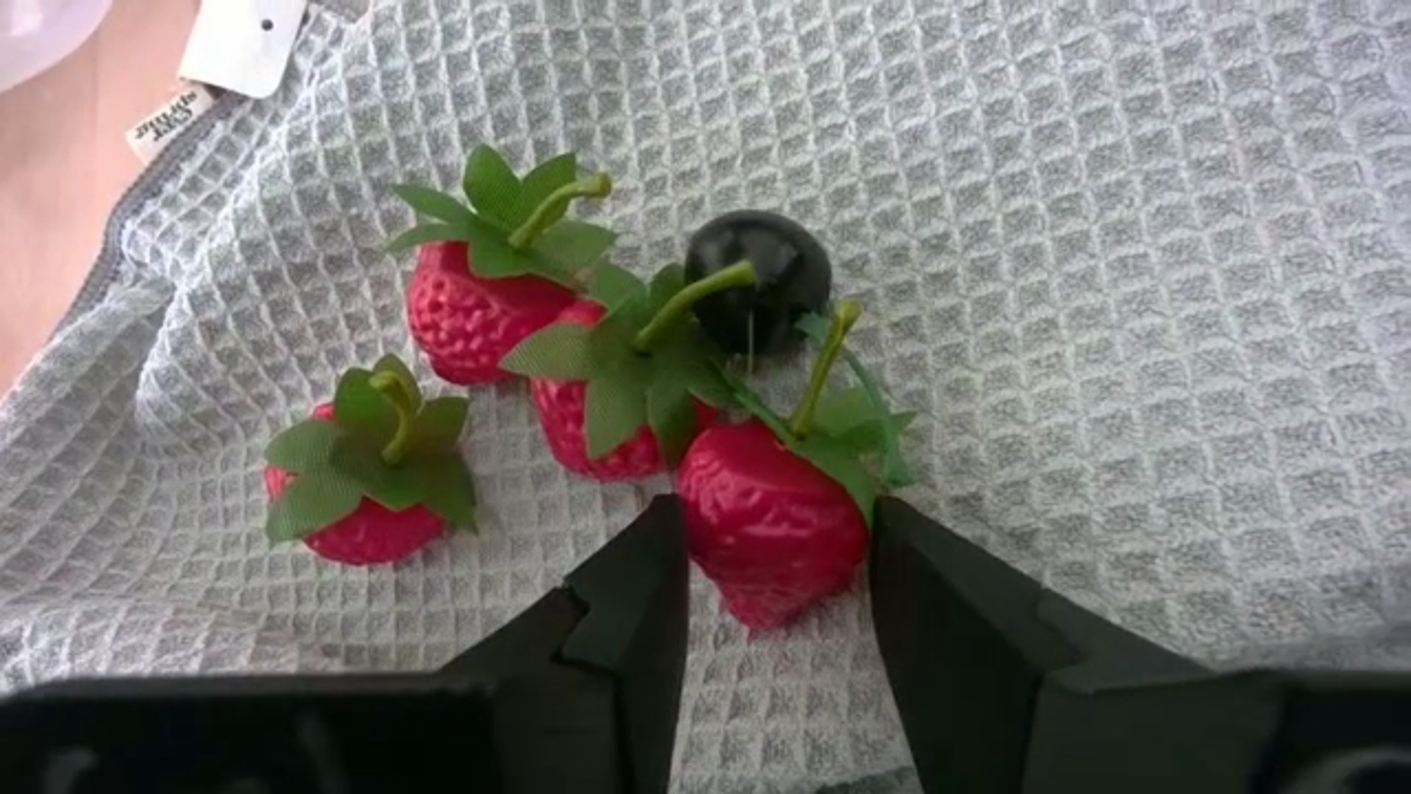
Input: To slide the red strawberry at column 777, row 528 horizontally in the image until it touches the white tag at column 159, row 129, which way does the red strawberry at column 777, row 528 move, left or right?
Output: left
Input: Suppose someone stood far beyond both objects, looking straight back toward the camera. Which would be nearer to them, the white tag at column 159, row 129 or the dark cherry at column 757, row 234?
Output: the white tag
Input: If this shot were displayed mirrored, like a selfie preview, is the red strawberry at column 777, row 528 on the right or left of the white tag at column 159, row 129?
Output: left
